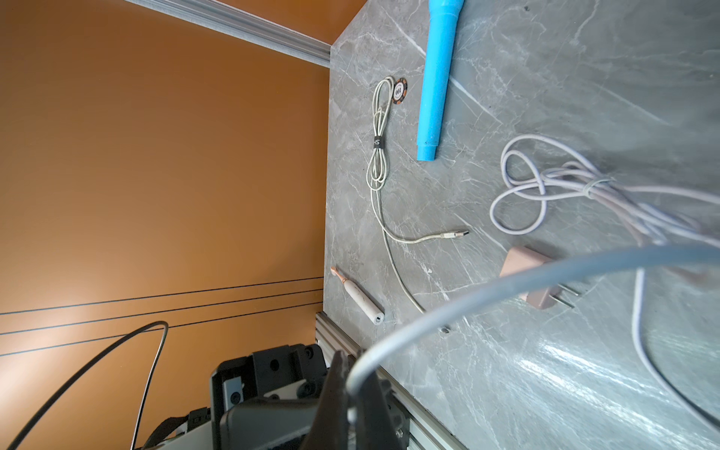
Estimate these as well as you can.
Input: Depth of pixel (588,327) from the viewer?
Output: approximately 22.2 cm
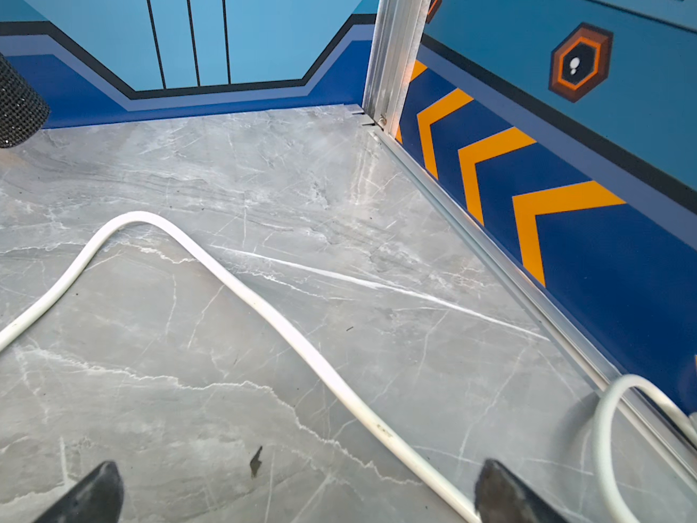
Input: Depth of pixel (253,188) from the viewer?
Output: approximately 30.6 cm
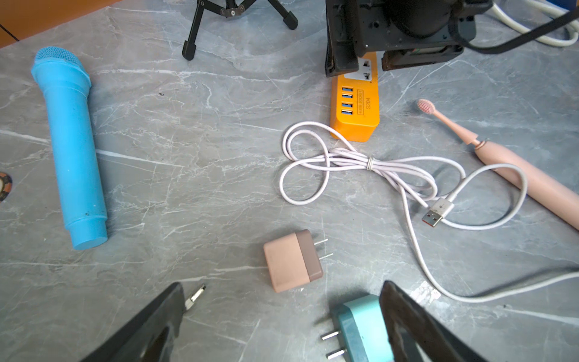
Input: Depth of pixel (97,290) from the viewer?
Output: approximately 19.3 cm
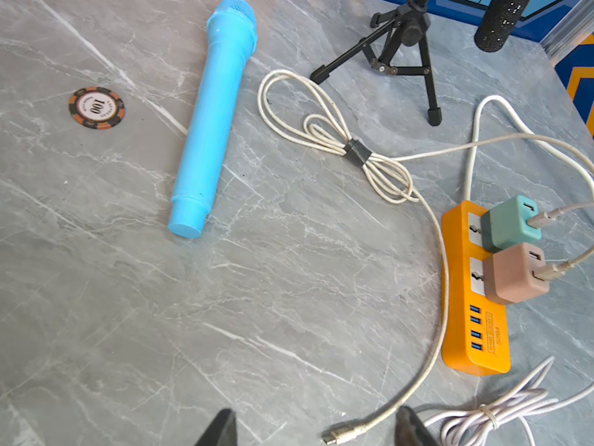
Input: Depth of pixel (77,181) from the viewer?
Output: approximately 26.4 cm
